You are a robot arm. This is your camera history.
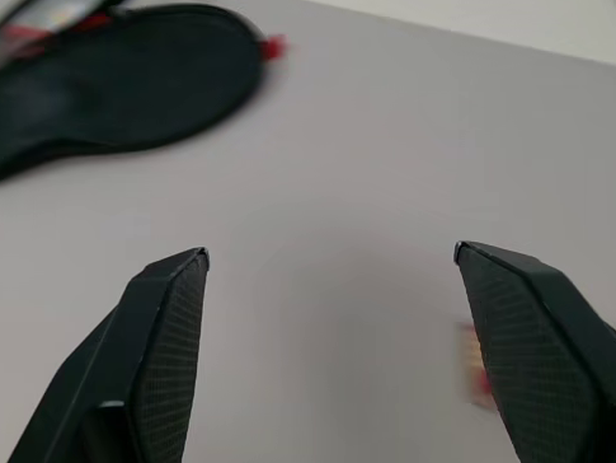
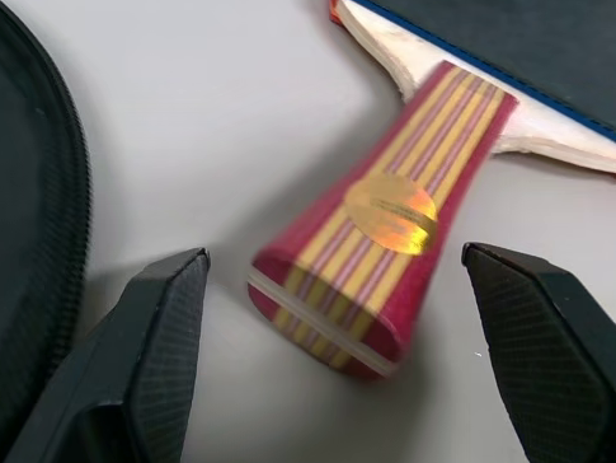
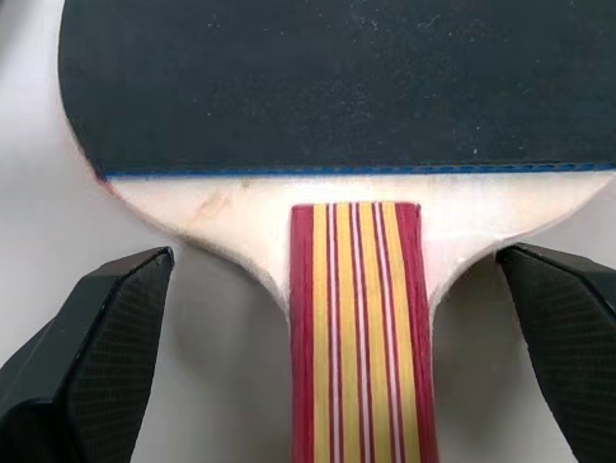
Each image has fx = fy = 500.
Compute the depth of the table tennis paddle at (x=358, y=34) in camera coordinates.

~4.5 in

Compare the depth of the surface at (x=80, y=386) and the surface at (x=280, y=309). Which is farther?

the surface at (x=280, y=309)

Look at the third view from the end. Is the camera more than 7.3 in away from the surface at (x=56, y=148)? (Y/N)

Y

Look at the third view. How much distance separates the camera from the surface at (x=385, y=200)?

~4.0 in

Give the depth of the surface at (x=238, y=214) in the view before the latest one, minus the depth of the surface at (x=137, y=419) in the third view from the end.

2.5 in

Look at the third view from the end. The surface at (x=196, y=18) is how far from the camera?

~17.2 in

